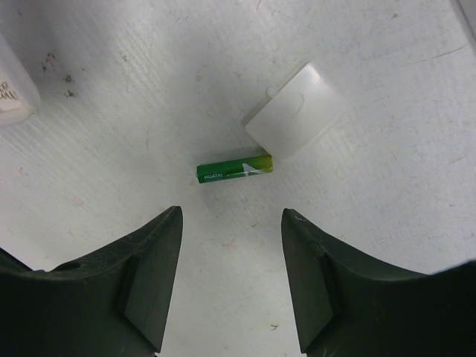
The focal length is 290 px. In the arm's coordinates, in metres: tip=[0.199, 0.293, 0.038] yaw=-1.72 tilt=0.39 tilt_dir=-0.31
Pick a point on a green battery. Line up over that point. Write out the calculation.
Green battery: pixel (258, 165)
Where the gripper would land: (228, 183)
Error right in the image ≈ 0.017 m
Error up in the image ≈ 0.017 m
Image right, in the arm's axes = (cos(yaw), sin(yaw)) = (cos(-1.72), sin(-1.72)) = (-0.149, -0.989)
Image up, in the arm's axes = (-sin(yaw), cos(yaw)) = (0.989, -0.149)
Move = error right × image right + error up × image up = 0.017 × (-0.149, -0.989) + 0.017 × (0.989, -0.149) = (0.014, -0.019) m
Target = tip + move = (0.199, 0.293) + (0.014, -0.019) = (0.213, 0.274) m
Distance to move = √(0.014² + (-0.019)²) = 0.024 m
Lined up already (within 0.02 m)? 0.024 ≥ 0.02, so no
